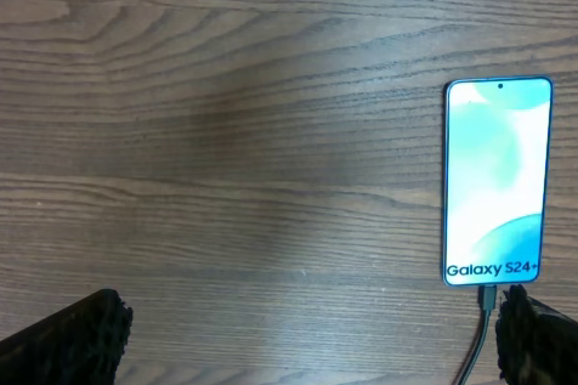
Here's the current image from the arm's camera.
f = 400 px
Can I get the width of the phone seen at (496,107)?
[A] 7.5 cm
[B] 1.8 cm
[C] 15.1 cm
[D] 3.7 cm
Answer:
A
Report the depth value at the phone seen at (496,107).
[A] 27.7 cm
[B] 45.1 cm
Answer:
A
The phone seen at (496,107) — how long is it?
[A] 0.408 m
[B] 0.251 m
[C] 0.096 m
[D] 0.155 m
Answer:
D
